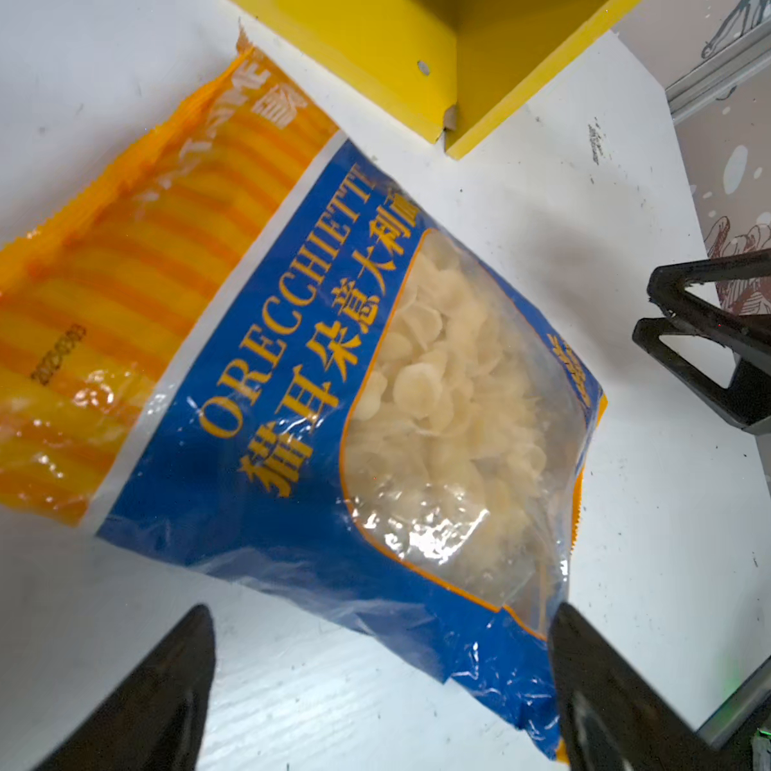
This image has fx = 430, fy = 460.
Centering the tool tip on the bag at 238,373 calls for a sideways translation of 3.9 cm to the left.
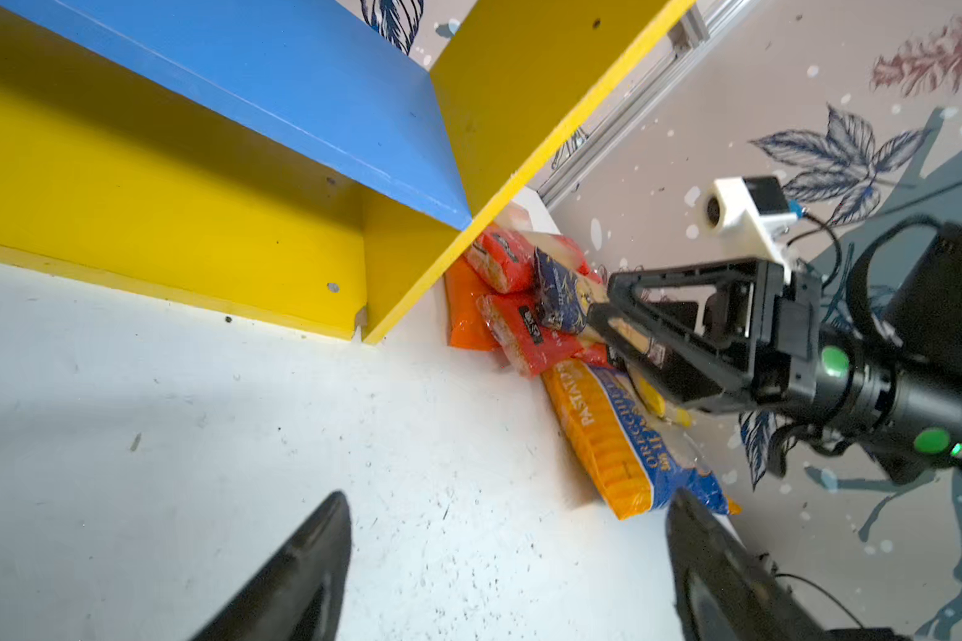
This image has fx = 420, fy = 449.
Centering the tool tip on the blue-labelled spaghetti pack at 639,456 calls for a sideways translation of 13.7 cm to the right.
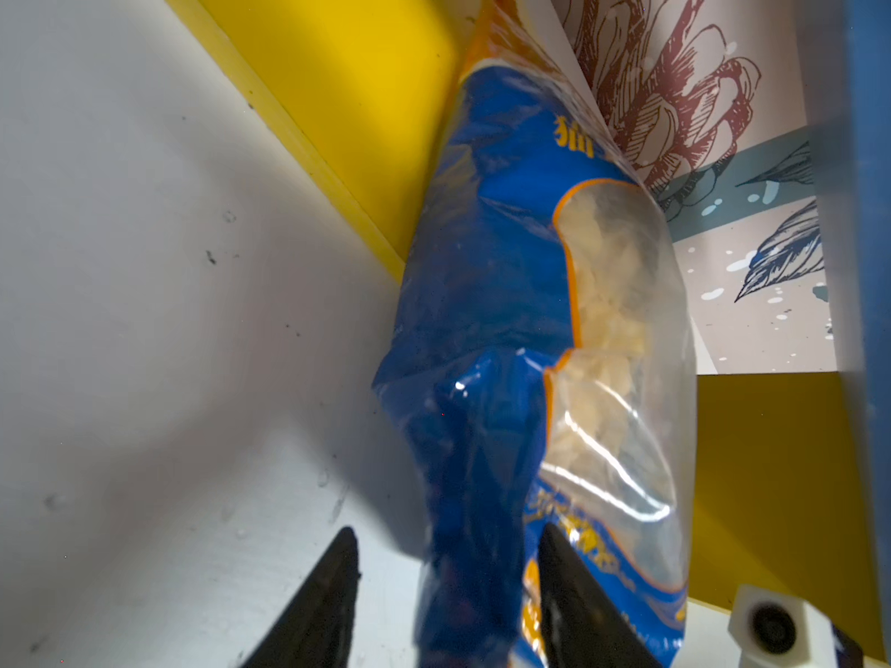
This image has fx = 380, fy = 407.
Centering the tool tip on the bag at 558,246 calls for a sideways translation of 3.7 cm to the right.
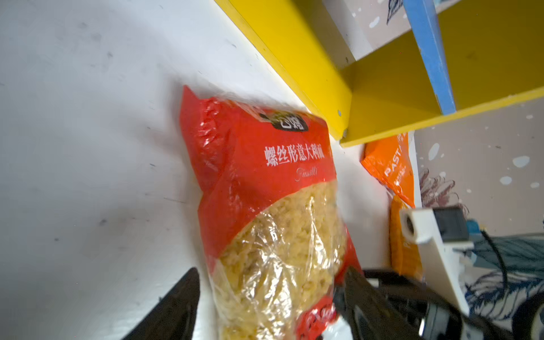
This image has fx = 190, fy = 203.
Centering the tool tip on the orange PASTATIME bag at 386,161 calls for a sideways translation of 23.0 cm to the right.
